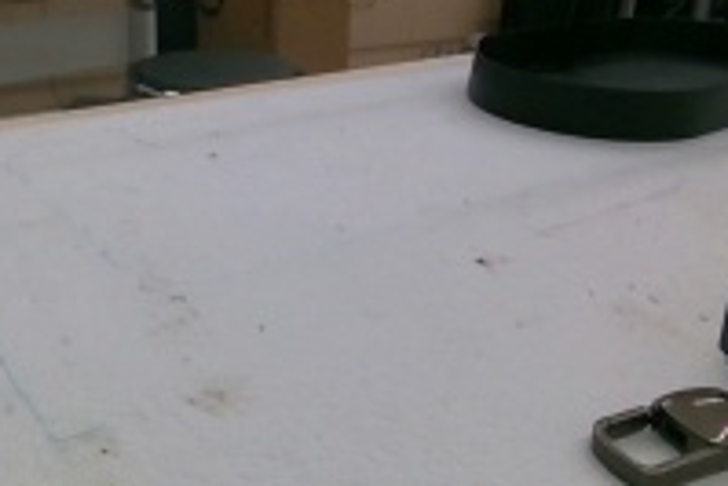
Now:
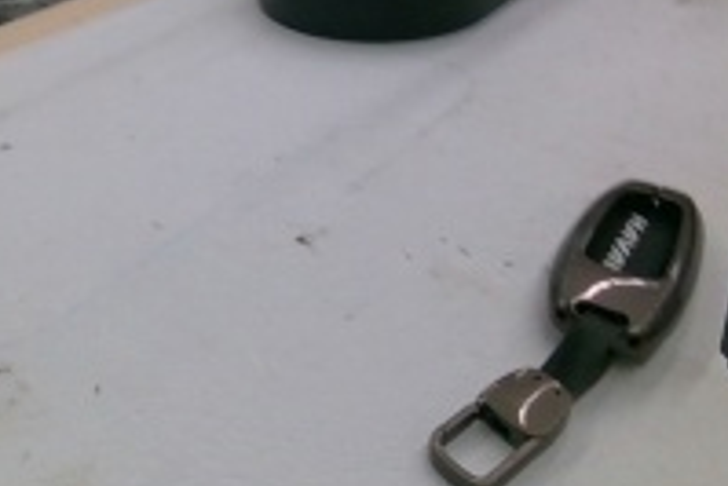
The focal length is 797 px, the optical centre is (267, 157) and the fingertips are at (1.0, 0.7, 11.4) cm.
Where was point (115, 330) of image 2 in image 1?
[286, 291]
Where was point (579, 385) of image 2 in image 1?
out of view
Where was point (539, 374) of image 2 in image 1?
[725, 393]
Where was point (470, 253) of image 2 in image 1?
[660, 302]
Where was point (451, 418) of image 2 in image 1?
[618, 413]
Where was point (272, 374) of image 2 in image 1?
[434, 350]
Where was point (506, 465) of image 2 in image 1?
[676, 463]
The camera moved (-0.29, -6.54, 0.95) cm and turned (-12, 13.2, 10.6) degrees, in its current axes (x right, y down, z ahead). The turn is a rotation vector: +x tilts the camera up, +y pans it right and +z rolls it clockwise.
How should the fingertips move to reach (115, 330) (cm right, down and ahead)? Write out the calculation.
Same point in image 1: (286, 291)
Lens distortion: small
With the camera's turn undone = (286, 291) rotated by (12, -13.2, -10.6) degrees = (111, 135)
Disparity in y = 135 - 330 = -195 px
Pixels from centre = 135 - 157 = -22 px
Depth = (focal length * move down - pixels from centre * move ahead) / disparity = (797 * (-6.54) - (-22) * 0.95) / (-195) = (-5212.38 - (-20.9)) / (-195) = -5191.48 / (-195) = 26.6 cm
Right of the camera = (x - centre x) * depth / focal length = (115 - 267) * 26.6 / 797 = -5.1 cm
Down from the camera = (y - centre y) * depth / focal length = (330 - 157) * 26.6 / 797 = 5.8 cm
Offset = (right, down, depth) - fingertips = (-5.1, 5.8, 26.6) - (1.0, 0.7, 11.4) = (-6.1, 5.1, 15.2) cm
Between the fingers? no
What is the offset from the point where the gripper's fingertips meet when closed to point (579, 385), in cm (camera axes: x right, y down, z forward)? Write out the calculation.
Same point in image 1: out of view, so can't triangulate
Depth ~ 22.8 cm
Right of the camera = (x - centre x) * depth / focal length = (579 - 267) * 22.8 / 797 = 8.9 cm
Down from the camera = (y - centre y) * depth / focal length = (385 - 157) * 22.8 / 797 = 6.5 cm
Offset = (right, down, depth) - fingertips = (8.9, 6.5, 22.8) - (1.0, 0.7, 11.4) = (7.9, 5.8, 11.4) cm
Between the fingers? no
